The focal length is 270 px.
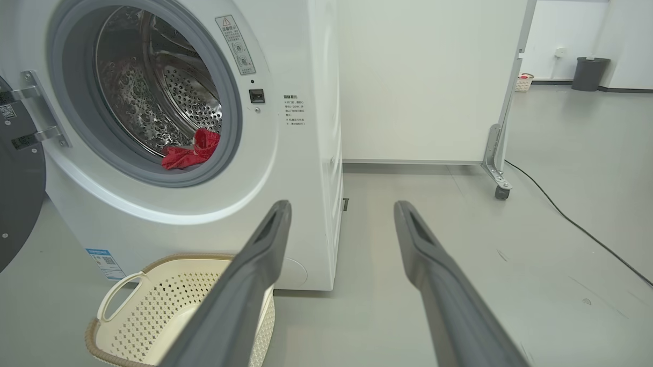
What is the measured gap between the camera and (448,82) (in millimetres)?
928

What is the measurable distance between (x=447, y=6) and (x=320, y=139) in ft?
2.41

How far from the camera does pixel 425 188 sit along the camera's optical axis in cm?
104.9

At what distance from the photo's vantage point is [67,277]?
0.70m

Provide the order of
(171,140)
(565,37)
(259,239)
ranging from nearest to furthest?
(259,239) → (171,140) → (565,37)

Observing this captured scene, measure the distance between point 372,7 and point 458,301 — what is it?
99.9 cm

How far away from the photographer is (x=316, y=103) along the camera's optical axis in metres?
0.40

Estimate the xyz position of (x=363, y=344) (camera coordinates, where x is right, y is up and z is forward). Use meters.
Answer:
(0.075, -0.327, 0.504)

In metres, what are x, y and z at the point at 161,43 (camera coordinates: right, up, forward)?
(-0.450, 0.381, 0.734)

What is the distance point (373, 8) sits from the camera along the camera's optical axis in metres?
0.86

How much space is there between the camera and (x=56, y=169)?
19.31 inches

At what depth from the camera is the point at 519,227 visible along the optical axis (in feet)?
2.60

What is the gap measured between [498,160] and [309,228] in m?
0.90

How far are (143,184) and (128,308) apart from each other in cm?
23.7

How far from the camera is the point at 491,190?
0.99m

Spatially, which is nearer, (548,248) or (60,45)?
(60,45)

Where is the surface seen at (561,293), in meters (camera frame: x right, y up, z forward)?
(0.558, -0.260, 0.568)

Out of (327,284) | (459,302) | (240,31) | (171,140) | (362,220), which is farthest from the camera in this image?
(362,220)

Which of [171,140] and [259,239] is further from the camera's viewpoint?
[171,140]

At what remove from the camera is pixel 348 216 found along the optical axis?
2.967 feet

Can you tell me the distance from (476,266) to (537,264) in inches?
6.51

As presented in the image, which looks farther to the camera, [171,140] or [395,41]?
[395,41]

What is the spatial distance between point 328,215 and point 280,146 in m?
0.18
